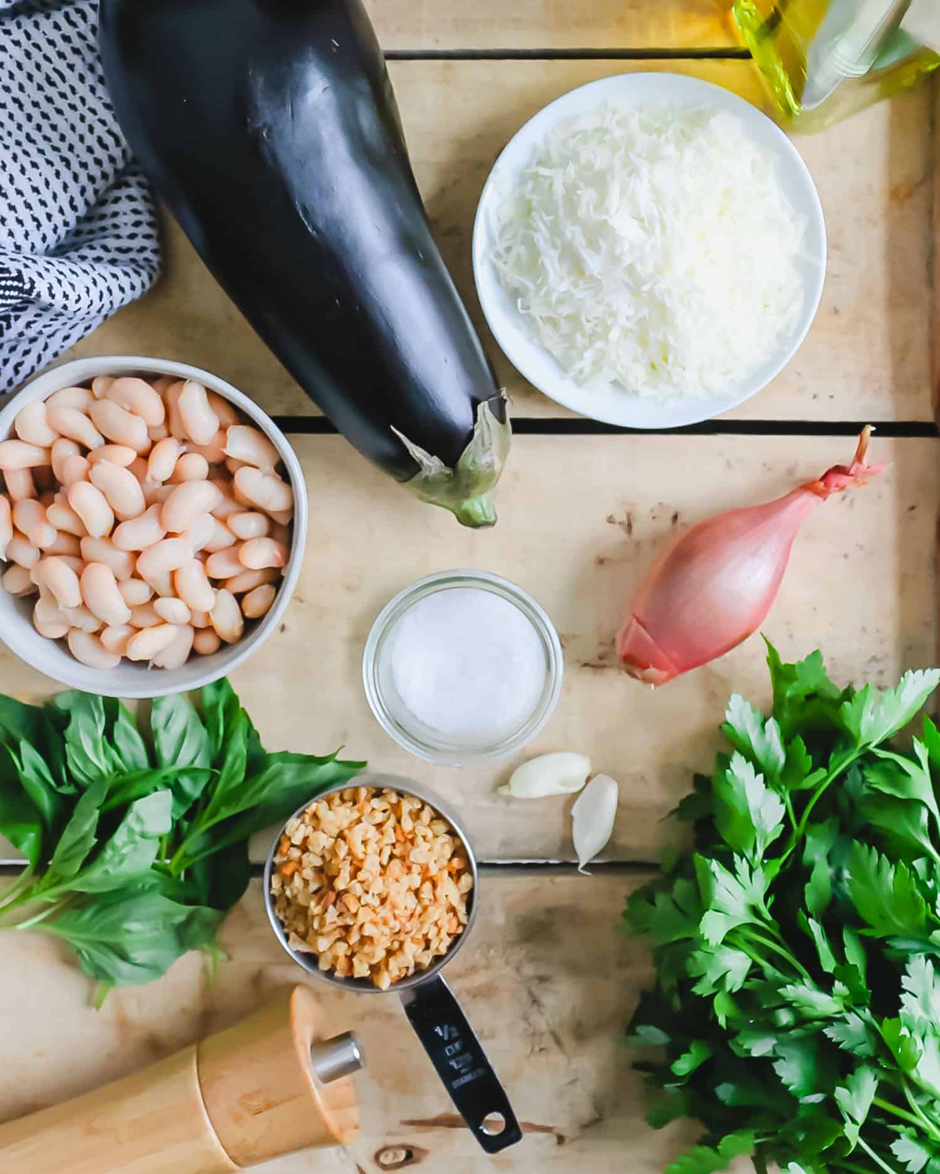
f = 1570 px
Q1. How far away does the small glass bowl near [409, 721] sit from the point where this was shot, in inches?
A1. 21.5 in

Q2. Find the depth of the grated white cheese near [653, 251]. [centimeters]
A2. 50.3 cm

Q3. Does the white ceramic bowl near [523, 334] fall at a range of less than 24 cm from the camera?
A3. no

